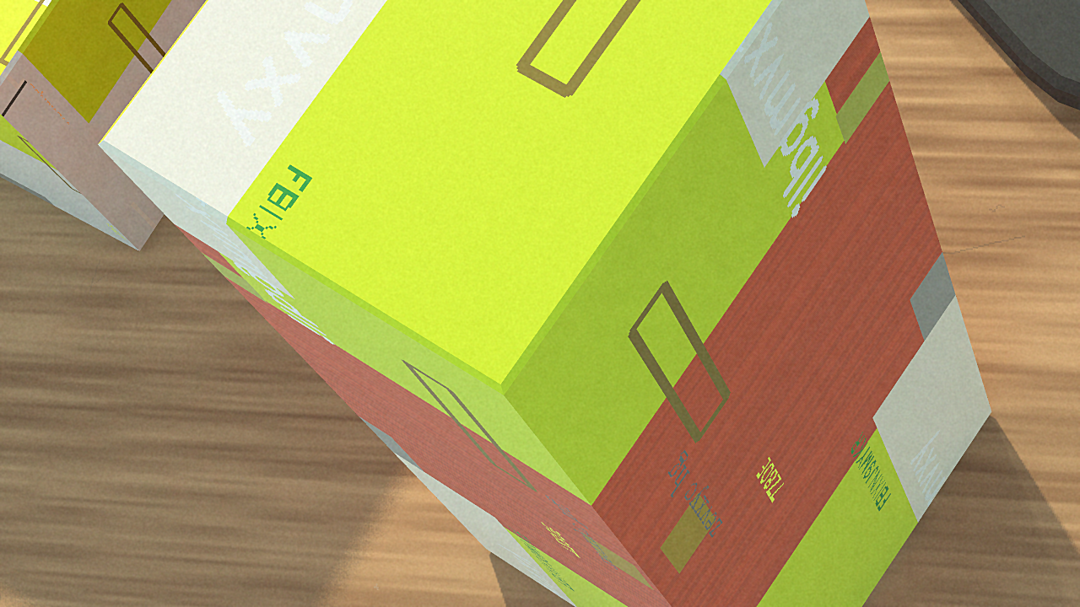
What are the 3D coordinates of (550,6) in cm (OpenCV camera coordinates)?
(0.1, -3.7, 32.8)

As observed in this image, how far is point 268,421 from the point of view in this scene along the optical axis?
1.722 feet

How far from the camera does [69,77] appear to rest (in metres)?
0.50

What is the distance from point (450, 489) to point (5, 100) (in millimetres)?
117

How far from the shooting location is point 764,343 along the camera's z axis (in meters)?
0.37

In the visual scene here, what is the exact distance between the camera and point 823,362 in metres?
0.40

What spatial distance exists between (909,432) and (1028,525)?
0.04 metres

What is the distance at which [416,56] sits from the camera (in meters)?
0.33

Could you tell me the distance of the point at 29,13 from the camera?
48.7 cm

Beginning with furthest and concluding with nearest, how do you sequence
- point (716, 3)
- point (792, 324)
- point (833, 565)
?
point (833, 565) > point (792, 324) > point (716, 3)

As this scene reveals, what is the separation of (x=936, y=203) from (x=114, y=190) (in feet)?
0.54

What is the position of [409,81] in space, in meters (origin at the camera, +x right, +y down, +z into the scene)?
(-0.016, -0.028, 0.329)

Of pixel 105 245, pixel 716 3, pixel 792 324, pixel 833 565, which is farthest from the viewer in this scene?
pixel 105 245

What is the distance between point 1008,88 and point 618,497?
7.35 inches

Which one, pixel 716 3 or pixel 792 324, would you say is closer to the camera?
pixel 716 3

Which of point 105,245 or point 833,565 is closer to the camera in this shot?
point 833,565

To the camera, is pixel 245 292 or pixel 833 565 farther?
pixel 833 565

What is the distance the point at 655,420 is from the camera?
0.35m

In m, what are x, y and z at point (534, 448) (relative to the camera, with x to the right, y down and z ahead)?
(-0.001, 0.018, 0.335)

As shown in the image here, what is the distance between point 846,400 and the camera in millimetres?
415

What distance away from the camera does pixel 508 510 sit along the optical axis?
41.8cm

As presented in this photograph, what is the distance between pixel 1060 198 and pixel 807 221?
14.9cm

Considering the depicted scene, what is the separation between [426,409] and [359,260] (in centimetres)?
5.2
